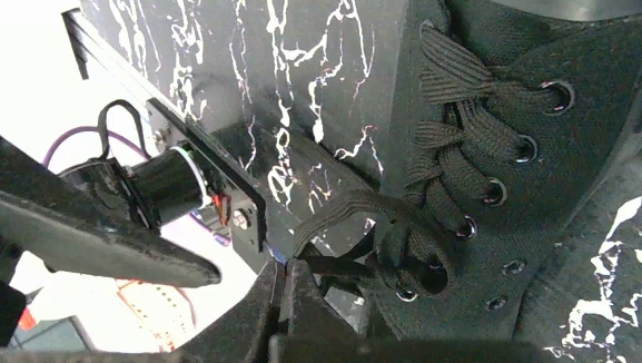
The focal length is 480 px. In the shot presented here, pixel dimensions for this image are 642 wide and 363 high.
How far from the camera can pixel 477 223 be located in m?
0.151

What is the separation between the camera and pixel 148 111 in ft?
1.690

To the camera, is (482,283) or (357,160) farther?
(357,160)

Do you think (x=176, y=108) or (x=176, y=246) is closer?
(x=176, y=246)

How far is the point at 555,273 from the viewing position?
20.1 cm

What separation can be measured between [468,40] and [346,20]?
0.115m

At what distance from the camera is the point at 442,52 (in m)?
0.135

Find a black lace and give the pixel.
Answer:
(339, 219)

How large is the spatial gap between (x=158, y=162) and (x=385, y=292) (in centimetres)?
32.2

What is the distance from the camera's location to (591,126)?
0.127 meters

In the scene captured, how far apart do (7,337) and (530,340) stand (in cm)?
22.2

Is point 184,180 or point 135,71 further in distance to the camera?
point 135,71

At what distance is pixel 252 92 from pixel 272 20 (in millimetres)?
64

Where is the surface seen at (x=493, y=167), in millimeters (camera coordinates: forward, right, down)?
(140, 49, -4)

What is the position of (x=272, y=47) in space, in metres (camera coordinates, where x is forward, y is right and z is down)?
(0.295, -0.030, -0.080)

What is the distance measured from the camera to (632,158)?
16.0 cm

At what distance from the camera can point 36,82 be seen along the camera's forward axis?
2.035ft

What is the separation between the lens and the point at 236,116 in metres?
0.368
